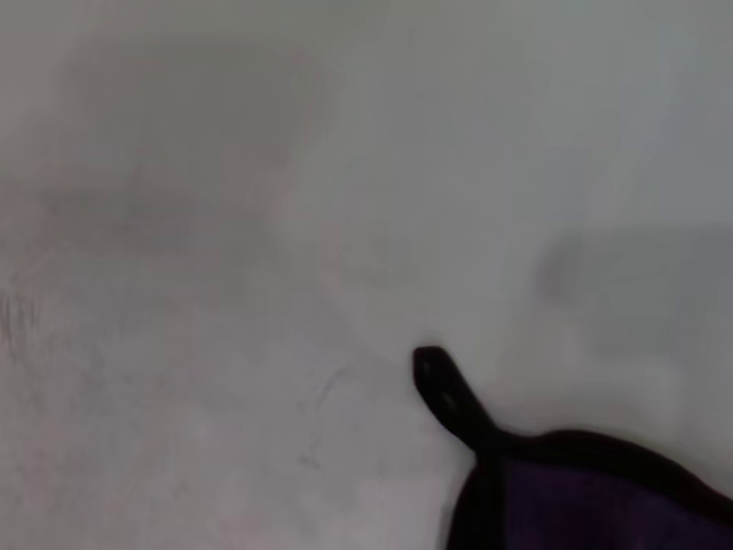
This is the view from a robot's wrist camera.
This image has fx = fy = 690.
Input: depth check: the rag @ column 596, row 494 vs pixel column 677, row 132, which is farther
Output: Pixel column 677, row 132
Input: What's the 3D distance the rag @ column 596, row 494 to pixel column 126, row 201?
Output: 210 millimetres
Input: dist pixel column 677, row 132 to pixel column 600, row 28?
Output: 57 millimetres
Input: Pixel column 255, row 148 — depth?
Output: 288 millimetres
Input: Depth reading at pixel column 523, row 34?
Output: 304 millimetres
